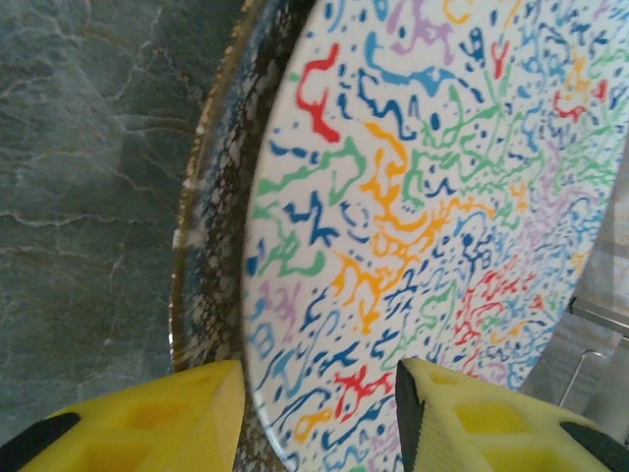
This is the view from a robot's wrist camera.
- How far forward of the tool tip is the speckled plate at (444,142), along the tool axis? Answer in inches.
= 2.5
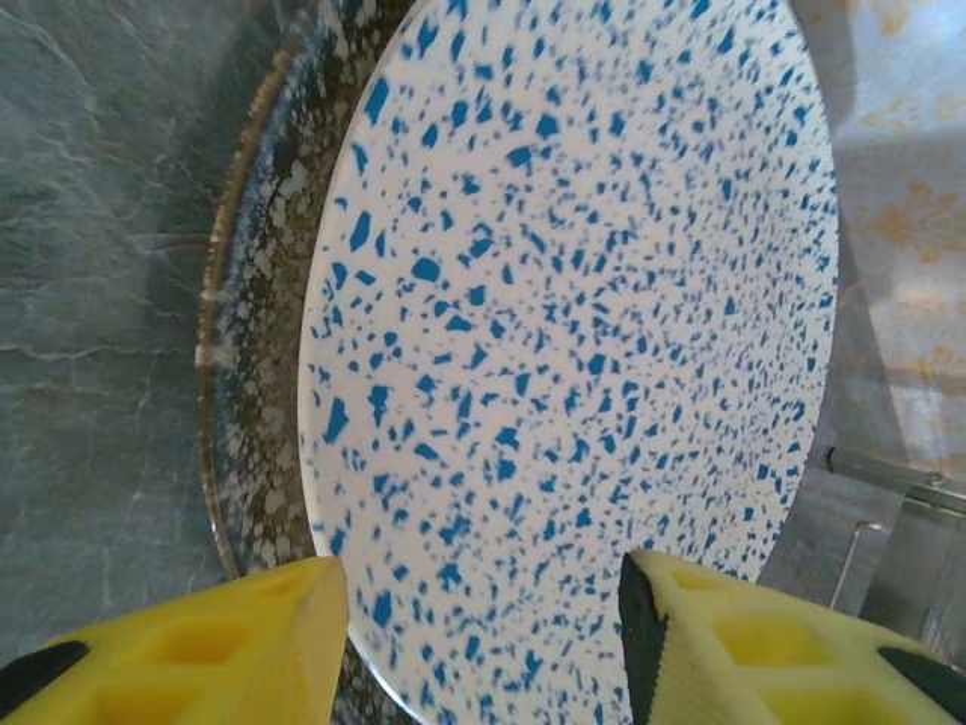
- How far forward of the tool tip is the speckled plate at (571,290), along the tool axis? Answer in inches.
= 3.3
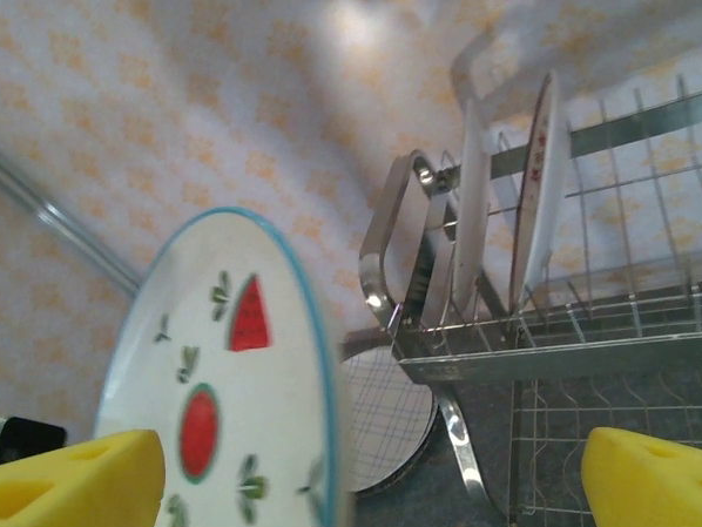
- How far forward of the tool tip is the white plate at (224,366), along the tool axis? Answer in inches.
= 3.4
